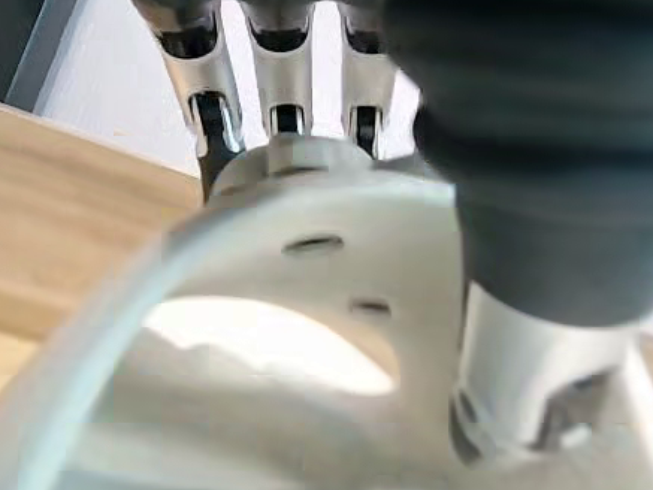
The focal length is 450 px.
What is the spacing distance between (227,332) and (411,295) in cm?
4.9

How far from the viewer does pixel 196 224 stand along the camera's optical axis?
0.093 metres

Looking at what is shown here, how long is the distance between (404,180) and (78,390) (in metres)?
0.104

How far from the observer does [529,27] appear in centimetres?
4.6

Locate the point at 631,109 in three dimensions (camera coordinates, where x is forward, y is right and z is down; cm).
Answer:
(4.7, 3.2, -1.4)

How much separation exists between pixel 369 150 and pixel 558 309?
0.091m

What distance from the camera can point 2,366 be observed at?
0.115m

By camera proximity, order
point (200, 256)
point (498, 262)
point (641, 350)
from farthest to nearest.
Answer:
point (641, 350) > point (200, 256) > point (498, 262)

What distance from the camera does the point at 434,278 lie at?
11.2 centimetres

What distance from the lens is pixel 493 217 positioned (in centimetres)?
6.2

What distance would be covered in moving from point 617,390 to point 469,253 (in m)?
0.096

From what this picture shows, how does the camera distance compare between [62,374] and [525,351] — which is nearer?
[525,351]

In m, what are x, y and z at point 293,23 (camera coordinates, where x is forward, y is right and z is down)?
(0.094, -0.007, -0.048)

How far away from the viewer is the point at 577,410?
9.1 centimetres

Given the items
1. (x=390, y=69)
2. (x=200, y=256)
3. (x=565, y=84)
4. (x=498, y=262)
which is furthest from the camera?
(x=390, y=69)

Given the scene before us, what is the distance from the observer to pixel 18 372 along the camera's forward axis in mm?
114

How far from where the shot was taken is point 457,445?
111 mm

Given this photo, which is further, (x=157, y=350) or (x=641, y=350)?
(x=641, y=350)

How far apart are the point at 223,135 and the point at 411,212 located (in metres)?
0.071

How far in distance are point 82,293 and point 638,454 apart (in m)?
0.176

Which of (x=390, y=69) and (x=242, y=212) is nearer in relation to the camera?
(x=242, y=212)

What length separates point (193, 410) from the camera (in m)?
0.135

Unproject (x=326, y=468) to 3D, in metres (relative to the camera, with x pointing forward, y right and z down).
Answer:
(0.131, 0.000, 0.064)
